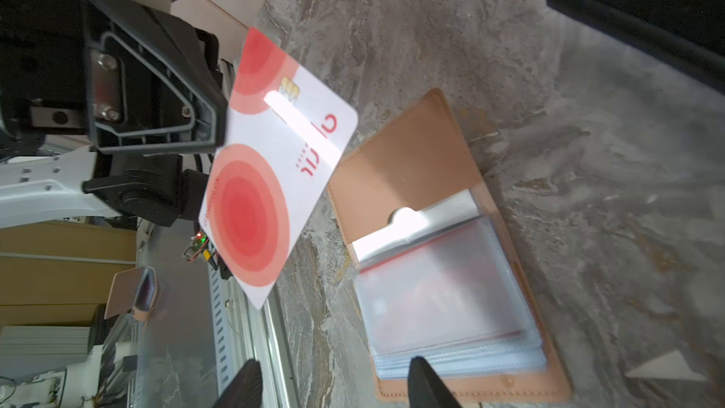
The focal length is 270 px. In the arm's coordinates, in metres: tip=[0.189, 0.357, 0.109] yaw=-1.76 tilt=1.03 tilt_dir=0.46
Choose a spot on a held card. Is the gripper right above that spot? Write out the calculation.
Held card: at (272, 166)
Spot straight below the gripper: (436, 345)
Gap right in the picture: about -0.002 m
Gap up in the picture: about 0.064 m
Picture right, in the arm's axes = (cos(yaw), sin(yaw)) = (cos(-1.76), sin(-1.76)) = (-0.188, -0.982)
Picture up, in the arm's axes = (-sin(yaw), cos(yaw)) = (0.982, -0.188)
Move = gap right * picture right + gap up * picture up = -0.002 * (-0.188, -0.982) + 0.064 * (0.982, -0.188) = (0.063, -0.010) m
New position = tip + move = (0.189, 0.357) + (0.063, -0.010) = (0.252, 0.347) m
Length of the move = sqrt(0.063^2 + (-0.010)^2) = 0.064 m
Lined up (within 0.02 m)? 0.064 >= 0.02, so no
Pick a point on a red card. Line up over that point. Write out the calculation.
Red card: at (249, 209)
Spot straight below the gripper: (436, 345)
Gap right in the picture: about -0.020 m
Gap up in the picture: about 0.054 m
Picture right, in the arm's axes = (cos(yaw), sin(yaw)) = (cos(-1.76), sin(-1.76)) = (-0.188, -0.982)
Picture up, in the arm's axes = (-sin(yaw), cos(yaw)) = (0.982, -0.188)
Move = gap right * picture right + gap up * picture up = -0.020 * (-0.188, -0.982) + 0.054 * (0.982, -0.188) = (0.057, 0.009) m
New position = tip + move = (0.189, 0.357) + (0.057, 0.009) = (0.246, 0.366) m
Length of the move = sqrt(0.057^2 + 0.009^2) = 0.058 m
Lined up already (within 0.02 m)? 0.058 >= 0.02, so no
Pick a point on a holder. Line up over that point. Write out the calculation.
Holder: at (409, 166)
Spot straight below the gripper: (436, 345)
Gap right in the picture: about -0.005 m
Gap up in the picture: about 0.102 m
Picture right, in the arm's axes = (cos(yaw), sin(yaw)) = (cos(-1.76), sin(-1.76)) = (-0.188, -0.982)
Picture up, in the arm's axes = (-sin(yaw), cos(yaw)) = (0.982, -0.188)
Move = gap right * picture right + gap up * picture up = -0.005 * (-0.188, -0.982) + 0.102 * (0.982, -0.188) = (0.101, -0.014) m
New position = tip + move = (0.189, 0.357) + (0.101, -0.014) = (0.290, 0.343) m
Length of the move = sqrt(0.101^2 + (-0.014)^2) = 0.102 m
Lined up already (within 0.02 m)? 0.102 >= 0.02, so no
